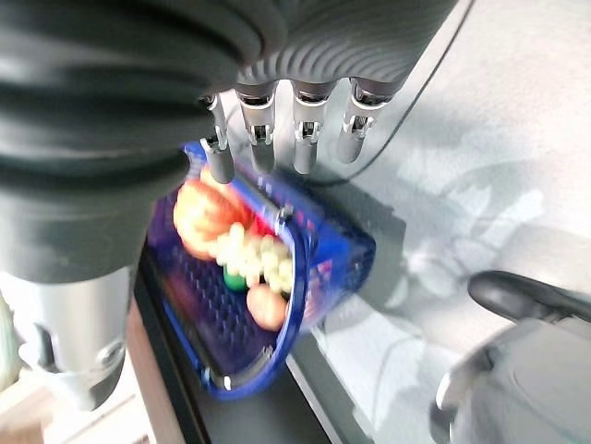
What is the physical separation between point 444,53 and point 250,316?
0.629 m

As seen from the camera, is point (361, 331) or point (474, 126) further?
point (361, 331)

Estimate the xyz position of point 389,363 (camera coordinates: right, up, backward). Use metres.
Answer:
(0.237, -0.280, -0.657)

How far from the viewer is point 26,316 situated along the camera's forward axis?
0.206 ft

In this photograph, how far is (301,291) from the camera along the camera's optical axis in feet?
1.116

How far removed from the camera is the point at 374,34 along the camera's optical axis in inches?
2.91

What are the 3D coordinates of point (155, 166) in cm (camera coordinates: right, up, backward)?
(-2.6, 1.5, -6.0)

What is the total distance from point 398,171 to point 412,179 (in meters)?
0.034

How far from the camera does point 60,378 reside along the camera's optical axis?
73mm

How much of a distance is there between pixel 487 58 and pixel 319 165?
1.207ft

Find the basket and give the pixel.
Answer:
(323, 260)

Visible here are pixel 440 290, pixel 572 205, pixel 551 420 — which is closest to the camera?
pixel 551 420

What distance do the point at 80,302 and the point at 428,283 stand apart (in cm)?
63.8

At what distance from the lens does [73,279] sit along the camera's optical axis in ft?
0.201

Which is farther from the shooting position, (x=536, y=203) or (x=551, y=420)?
(x=536, y=203)

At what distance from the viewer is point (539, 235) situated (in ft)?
1.595

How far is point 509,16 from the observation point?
501mm

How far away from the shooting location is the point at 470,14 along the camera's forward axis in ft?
1.768
